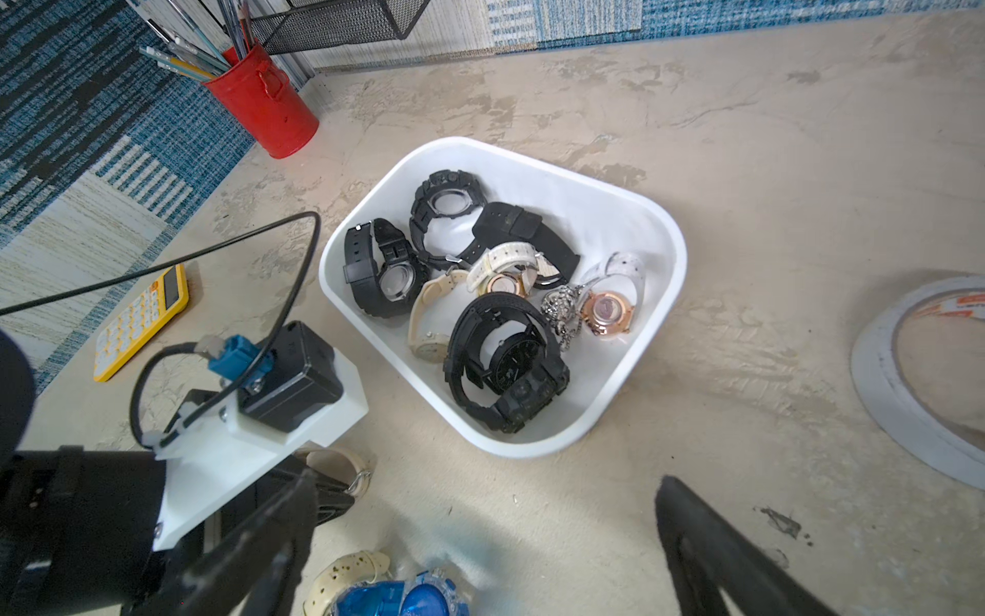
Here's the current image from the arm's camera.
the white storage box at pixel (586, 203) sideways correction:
7 cm right
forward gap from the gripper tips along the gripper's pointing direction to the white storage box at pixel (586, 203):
18 cm
